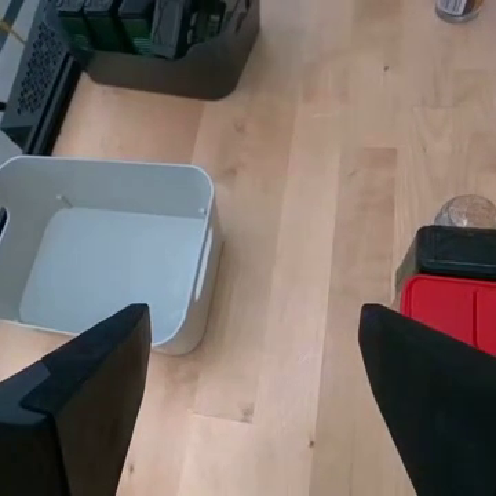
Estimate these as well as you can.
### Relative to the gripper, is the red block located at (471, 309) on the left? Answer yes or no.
no

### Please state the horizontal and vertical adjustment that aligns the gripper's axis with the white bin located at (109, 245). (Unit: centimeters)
Aligning the claw with the white bin located at (109, 245) in the gripper frame takes 10.8 cm to the left and 8.1 cm down.

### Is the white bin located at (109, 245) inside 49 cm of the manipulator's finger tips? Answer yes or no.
yes

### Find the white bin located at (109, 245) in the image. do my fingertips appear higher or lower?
In the image, the fingertips appear lower than the white bin located at (109, 245).

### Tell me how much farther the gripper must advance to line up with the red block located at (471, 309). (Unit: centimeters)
The gripper's remaining advance to be level with the red block located at (471, 309) is 13.4 cm.

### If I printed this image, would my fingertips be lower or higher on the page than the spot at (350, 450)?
The fingertips are higher in the image.

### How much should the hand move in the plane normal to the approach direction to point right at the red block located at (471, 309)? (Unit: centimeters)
The alignment correction needed for the red block located at (471, 309) in the end effector's frame is 13.9 cm to the right and 6.4 cm down.

